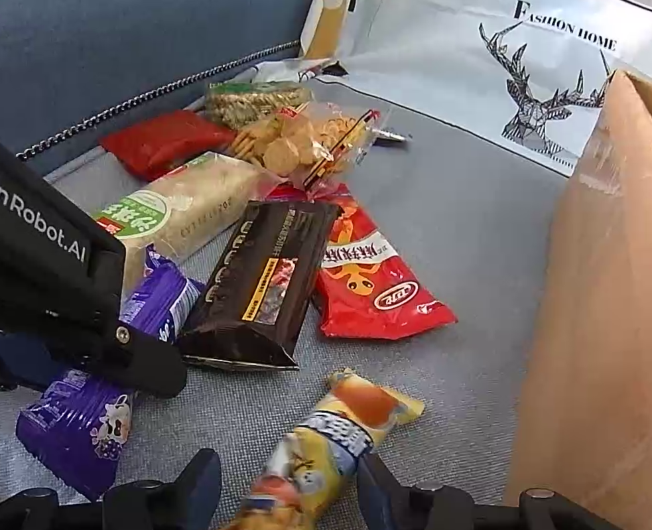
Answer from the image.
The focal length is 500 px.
1. Between the surface at (x=394, y=33) and the box located at (x=650, y=332), what's closest to the camera? Tell me briefly.
Going with the box located at (x=650, y=332).
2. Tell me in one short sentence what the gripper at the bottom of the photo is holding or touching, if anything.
A yellow packet with a colourful printed design is between its jaws.
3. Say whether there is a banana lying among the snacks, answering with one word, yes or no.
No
4. Report the depth value at the yellow packet located at (x=301, y=486). Answer in a sentence.
That's 127 millimetres.
5. I need to know which of the surface at (x=394, y=87) and the surface at (x=190, y=120) is farther from the camera. Answer in a sentence.
The surface at (x=394, y=87) is further.
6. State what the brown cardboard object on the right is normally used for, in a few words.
Storing or carrying things
7. What depth would a depth sensor at the camera report for the purple packet located at (x=87, y=426)? Answer in a sentence.
The depth is 134 millimetres.
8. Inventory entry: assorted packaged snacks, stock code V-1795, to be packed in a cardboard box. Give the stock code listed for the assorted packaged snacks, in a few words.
V-1795
